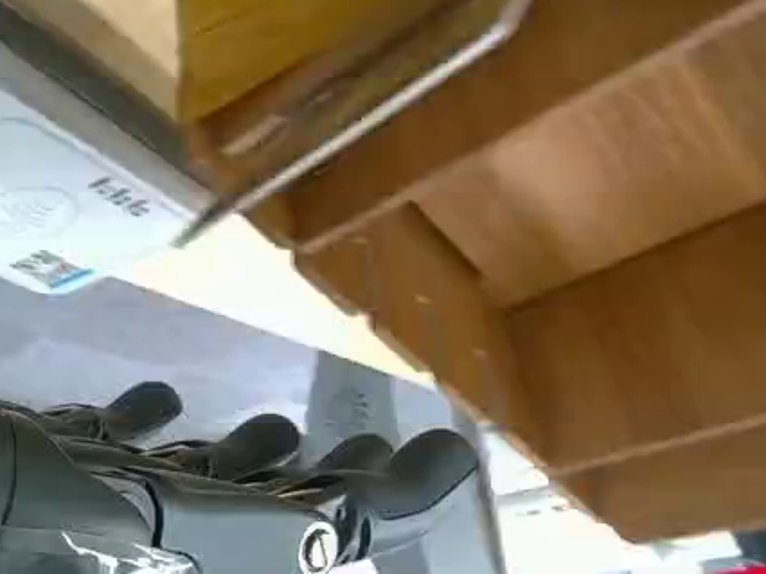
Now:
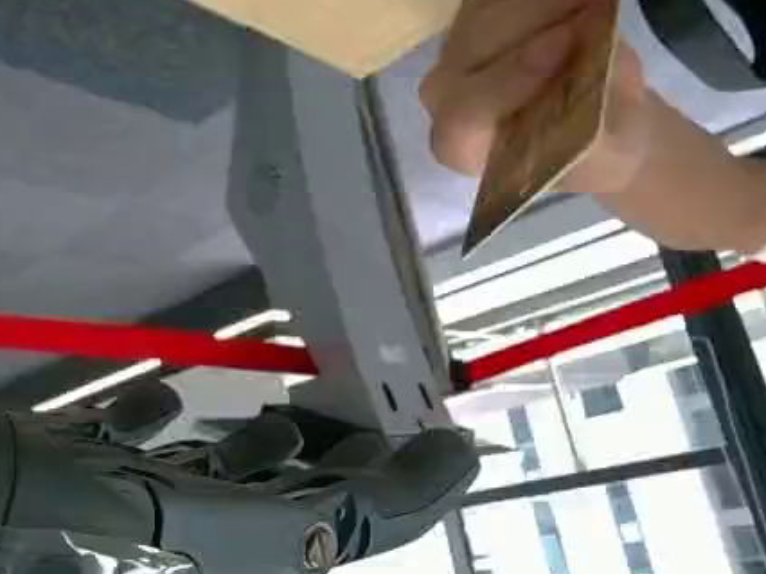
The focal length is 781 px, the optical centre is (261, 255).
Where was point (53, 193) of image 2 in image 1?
[107, 356]
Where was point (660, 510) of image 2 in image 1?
out of view
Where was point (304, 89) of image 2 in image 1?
hidden
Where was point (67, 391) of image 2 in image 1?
hidden
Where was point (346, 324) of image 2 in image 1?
out of view
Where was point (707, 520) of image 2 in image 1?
out of view
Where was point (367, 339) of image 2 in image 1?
out of view
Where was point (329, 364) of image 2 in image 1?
out of view
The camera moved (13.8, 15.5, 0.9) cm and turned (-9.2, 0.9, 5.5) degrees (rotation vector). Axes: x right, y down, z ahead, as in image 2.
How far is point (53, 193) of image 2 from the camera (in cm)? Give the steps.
In image 1: (107, 356)
Lens distortion: small
Corrected for the turn = (107, 356) rotated by (9.2, -0.9, -5.5) degrees = (100, 245)
Parallax in y = 245 - 193 = 52 px
Pixels from centre = 245 - 255 = -10 px
Depth = (focal length × move down - pixels from centre × move ahead) / parallax = (781 × 15.5 - (-10) × 0.9) / 52 = (12105.5 - (-9)) / 52 = 12114.5 / 52 = 233.0 cm
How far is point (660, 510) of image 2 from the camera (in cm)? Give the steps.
In image 1: out of view, so can't triangulate
Depth by eye ≈ 324.5 cm
